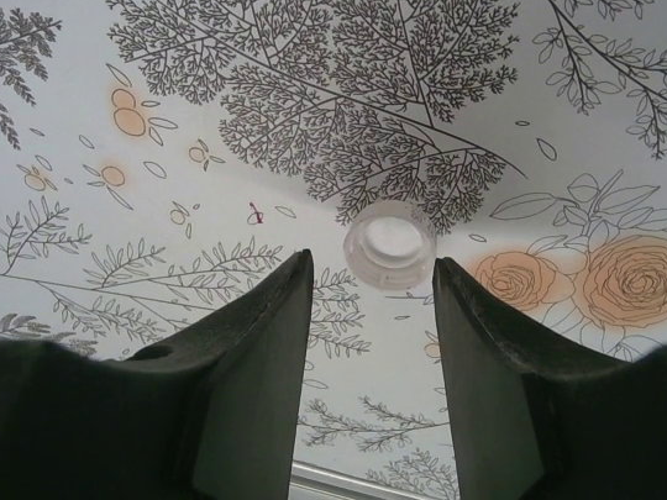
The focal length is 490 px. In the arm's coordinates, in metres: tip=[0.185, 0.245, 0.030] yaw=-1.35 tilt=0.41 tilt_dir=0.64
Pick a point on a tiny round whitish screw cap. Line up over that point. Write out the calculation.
Tiny round whitish screw cap: pixel (390, 240)
Spot straight below the gripper: (383, 229)
Offset right in the picture: about 0.003 m
Offset up in the picture: about -0.004 m
Picture right, in the arm's axes = (cos(yaw), sin(yaw)) = (cos(-1.35), sin(-1.35)) = (0.219, -0.976)
Picture up, in the arm's axes = (-sin(yaw), cos(yaw)) = (0.976, 0.219)
Move = offset right * picture right + offset up * picture up = 0.003 * (0.219, -0.976) + (-0.004) * (0.976, 0.219) = (-0.003, -0.004) m
Goal = tip + move = (0.185, 0.245) + (-0.003, -0.004) = (0.182, 0.241) m
Length of the move = sqrt((-0.003)^2 + (-0.004)^2) = 0.005 m
Lined up before the move (within 0.02 m)? 0.005 < 0.02, so yes
